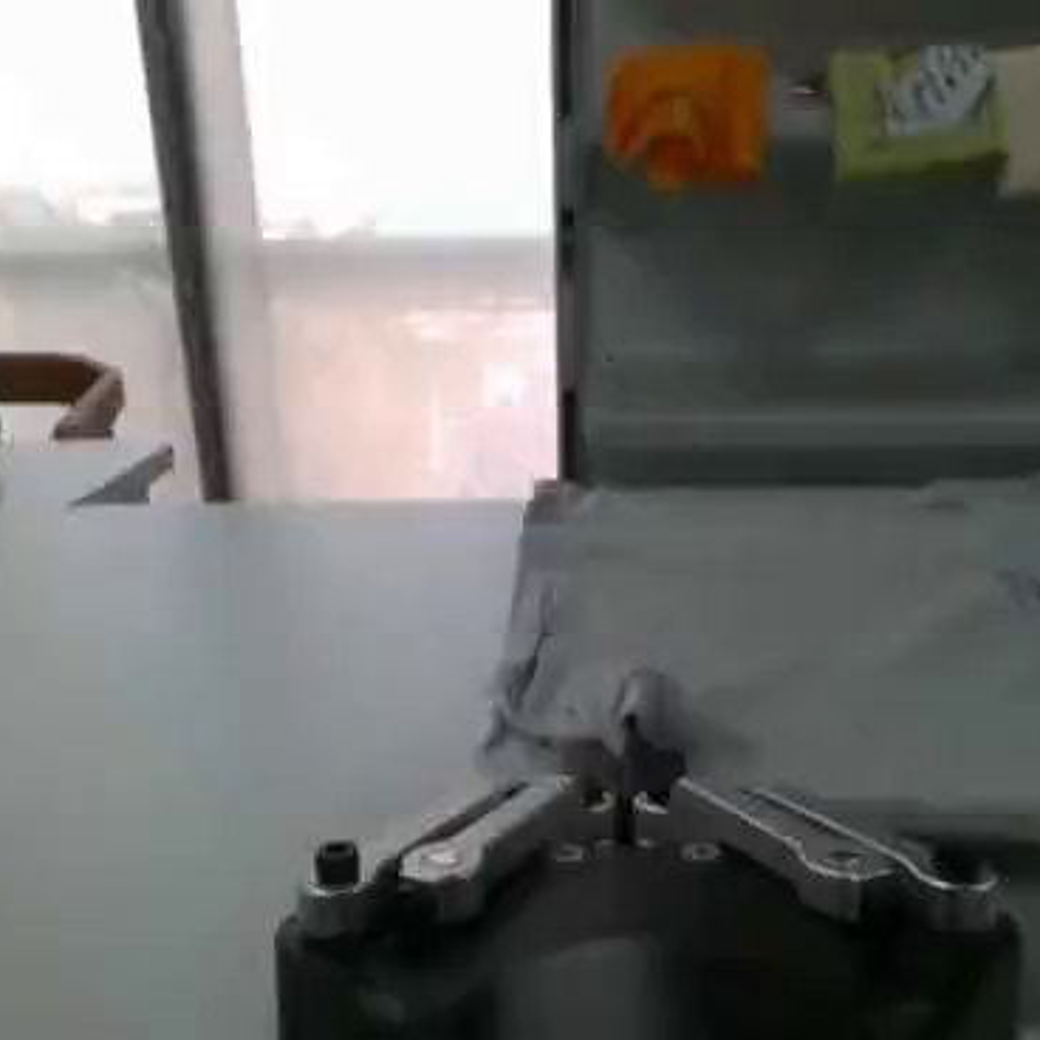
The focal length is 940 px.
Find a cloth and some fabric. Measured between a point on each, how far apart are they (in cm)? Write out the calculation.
Cloth: at (685, 103), depth ≈ 105.0 cm
Fabric: at (917, 120), depth ≈ 106.5 cm
Difference across the image ≈ 26.9 cm
Depth difference = 106.5 - 105.0 = 1.5 cm
Total distance = √(difference across the image² + depth difference²) = √(26.9² + 1.5²) = 26.9 cm
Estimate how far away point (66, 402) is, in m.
1.650
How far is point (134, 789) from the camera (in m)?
0.331
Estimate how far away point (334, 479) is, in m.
1.856
